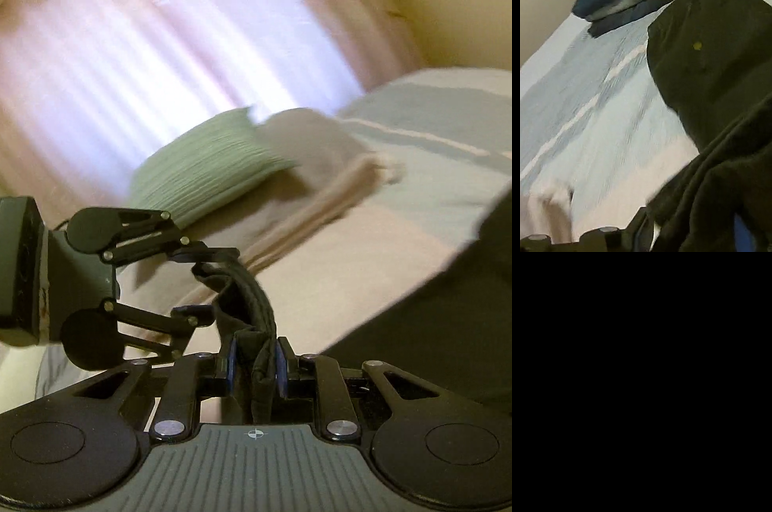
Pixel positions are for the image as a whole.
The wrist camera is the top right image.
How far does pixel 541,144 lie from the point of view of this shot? 0.777 metres.
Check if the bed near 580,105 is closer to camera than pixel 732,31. Nope.
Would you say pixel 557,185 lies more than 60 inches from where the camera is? Nope.
